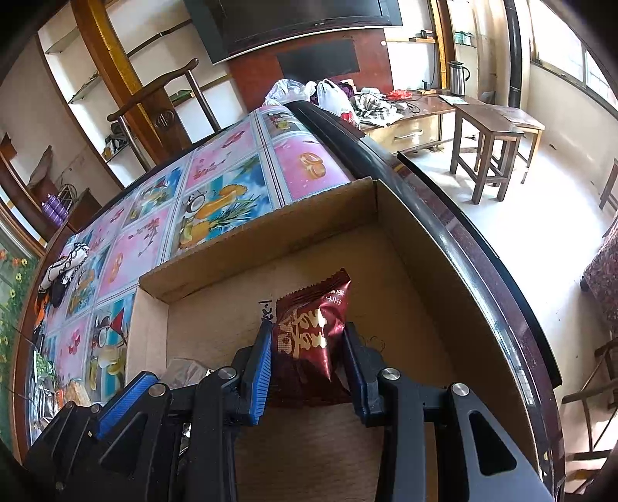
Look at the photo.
How distant is the dark red packet located at (313, 324) from the cardboard box located at (390, 216), in metres? Just the number. -> 0.089
Tell me if the cardboard box located at (390, 216) is farther away than the dark red packet located at (313, 324). Return a boolean. -> True
Estimate the camera's range to the surface at (300, 412). Report lengths in metres. Just the number. -> 0.112
I need to know which of the surface at (307, 92) and the surface at (241, 307) is farther from the camera. -> surface at (307, 92)
What is the distance between the surface at (309, 311) and the surface at (307, 92), measured point to point, in metres? Just the number. -> 1.298
What depth would a depth sensor at the camera report for the surface at (309, 311), in metres? Just the number. -> 0.108
Tell me the distance between the surface at (245, 262) and the surface at (241, 307). Report lengths in metres. Just the number. -> 0.034
